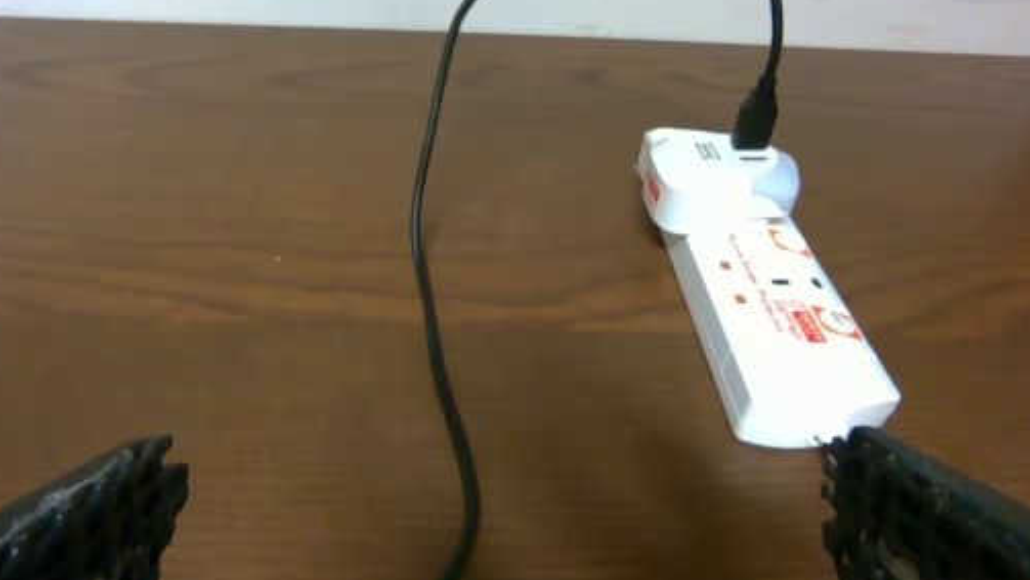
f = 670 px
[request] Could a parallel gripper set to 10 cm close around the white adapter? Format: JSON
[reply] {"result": true}
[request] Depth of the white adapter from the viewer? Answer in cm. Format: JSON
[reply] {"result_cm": 25.2}
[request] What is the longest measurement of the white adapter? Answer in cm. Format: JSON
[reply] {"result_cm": 15.0}
